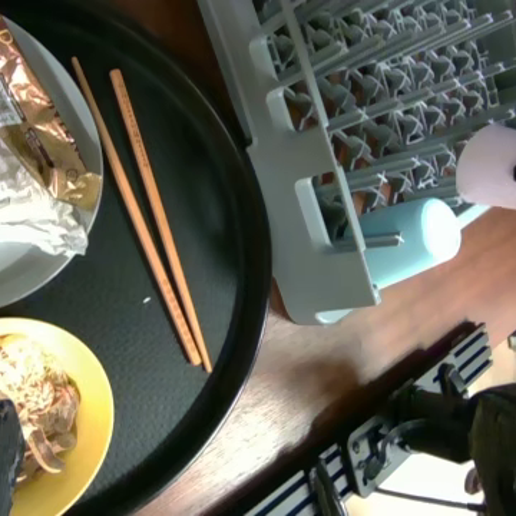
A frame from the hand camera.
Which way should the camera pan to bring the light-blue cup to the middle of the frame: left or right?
Right
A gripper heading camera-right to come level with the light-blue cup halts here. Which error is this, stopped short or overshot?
Stopped short
